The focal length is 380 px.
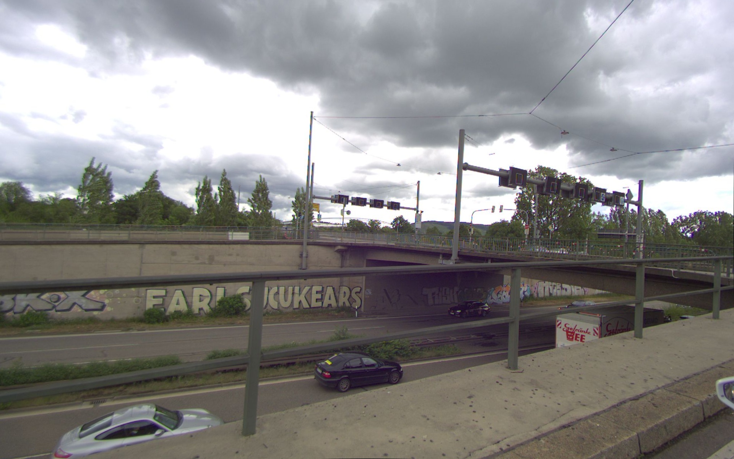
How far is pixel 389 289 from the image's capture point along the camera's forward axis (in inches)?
1580

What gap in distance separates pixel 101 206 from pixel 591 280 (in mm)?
47699

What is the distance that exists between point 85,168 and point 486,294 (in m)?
46.1

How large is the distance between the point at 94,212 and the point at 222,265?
15986 millimetres

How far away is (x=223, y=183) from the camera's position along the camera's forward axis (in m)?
48.0

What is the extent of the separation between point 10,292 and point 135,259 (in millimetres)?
7339

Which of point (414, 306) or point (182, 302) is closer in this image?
point (182, 302)

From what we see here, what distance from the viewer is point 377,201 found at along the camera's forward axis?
59.6 meters

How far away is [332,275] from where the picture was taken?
3694 centimetres

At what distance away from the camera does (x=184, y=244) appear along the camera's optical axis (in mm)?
30357

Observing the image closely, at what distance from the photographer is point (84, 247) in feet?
88.9

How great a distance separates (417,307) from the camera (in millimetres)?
40637

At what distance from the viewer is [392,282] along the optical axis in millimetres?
40216

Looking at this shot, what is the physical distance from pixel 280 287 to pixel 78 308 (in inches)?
576

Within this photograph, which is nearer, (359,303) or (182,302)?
(182,302)

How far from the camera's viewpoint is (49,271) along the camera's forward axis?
26.1 m

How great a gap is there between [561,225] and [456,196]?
64.5 meters

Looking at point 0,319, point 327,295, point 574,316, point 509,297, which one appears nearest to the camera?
point 574,316

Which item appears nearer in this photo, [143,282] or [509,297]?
[143,282]

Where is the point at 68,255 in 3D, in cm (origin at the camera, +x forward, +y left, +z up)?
(2664, 2131, -157)

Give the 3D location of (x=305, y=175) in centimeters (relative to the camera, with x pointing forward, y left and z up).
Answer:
(3511, 603, 510)

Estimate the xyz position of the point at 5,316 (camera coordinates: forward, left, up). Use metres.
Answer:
(24.88, 24.10, -5.32)

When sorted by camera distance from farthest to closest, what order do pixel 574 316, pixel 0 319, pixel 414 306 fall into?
pixel 414 306 → pixel 0 319 → pixel 574 316
